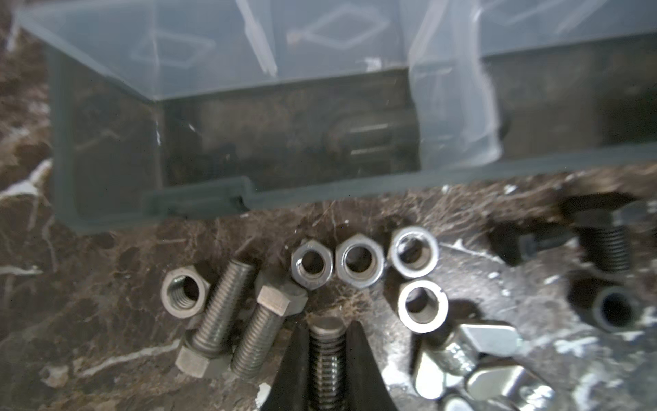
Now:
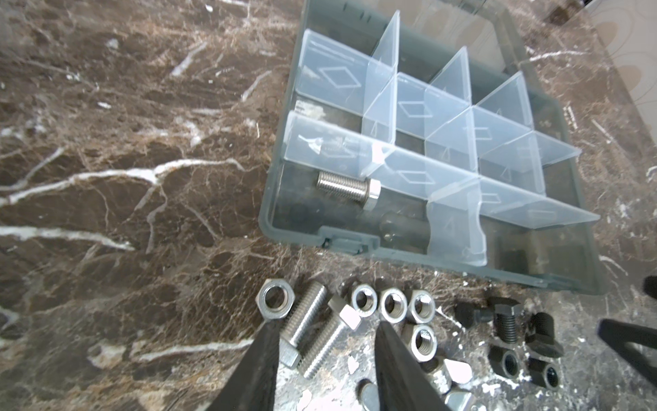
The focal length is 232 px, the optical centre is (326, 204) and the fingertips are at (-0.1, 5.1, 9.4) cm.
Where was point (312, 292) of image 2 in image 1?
[228, 275]
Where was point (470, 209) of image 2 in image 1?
[460, 53]
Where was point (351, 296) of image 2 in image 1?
[291, 264]
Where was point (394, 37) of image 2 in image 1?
out of view
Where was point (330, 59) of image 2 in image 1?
out of view
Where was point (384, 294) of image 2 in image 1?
[342, 249]
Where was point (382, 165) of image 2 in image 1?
[269, 35]
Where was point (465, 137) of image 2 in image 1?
out of view
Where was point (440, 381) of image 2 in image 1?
[459, 356]
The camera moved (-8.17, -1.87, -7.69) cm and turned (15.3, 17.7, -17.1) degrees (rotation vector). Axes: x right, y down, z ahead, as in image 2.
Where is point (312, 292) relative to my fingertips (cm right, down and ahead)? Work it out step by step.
In image 1: (228, 275)
Lens distortion: small
With the camera's turn undone = (228, 275) rotated by (-15.3, -17.7, 17.1) degrees = (69, 319)
Shift in x = 69 - 312 = -243 px
Pixels from centre = 69 - 326 = -257 px
Depth = (focal length · move right - pixels from centre · move ahead) / shift = (232 · (-8.17) - (-257) · (-7.69)) / (-243) = (-1895.44 - 1976.33) / (-243) = -3871.77 / (-243) = 15.9 cm
Right of the camera ≈ -1.0 cm
Down from the camera ≈ 5.6 cm
Offset = (right, down, depth) - fingertips = (-1.0, 5.6, 15.9) - (-0.1, 5.1, 9.4) = (-0.9, 0.5, 6.5) cm
If I closed now, would that point be between the fingertips? no
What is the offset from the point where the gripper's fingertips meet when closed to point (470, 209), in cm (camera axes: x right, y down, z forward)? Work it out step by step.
In image 1: (460, 53)
Lens distortion: small
With the camera's turn undone = (460, 53) rotated by (-15.3, -17.7, 17.1) degrees = (390, 167)
Shift in x = 390 - 470 = -80 px
Pixels from centre = 390 - 326 = 64 px
Depth = (focal length · move right - pixels from centre · move ahead) / shift = (232 · (-8.17) - 64 · (-7.69)) / (-80) = (-1895.44 - (-492.16)) / (-80) = -1403.28 / (-80) = 17.5 cm
Right of the camera = (x - centre x) · depth / focal length = (470 - 326) · 17.5 / 232 = 10.9 cm
Down from the camera = (y - centre y) · depth / focal length = (209 - 204) · 17.5 / 232 = 0.4 cm
Offset = (right, down, depth) - fingertips = (10.9, 0.4, 17.5) - (-0.1, 5.1, 9.4) = (11.0, -4.7, 8.1) cm
If I closed now, would that point be between the fingertips? no
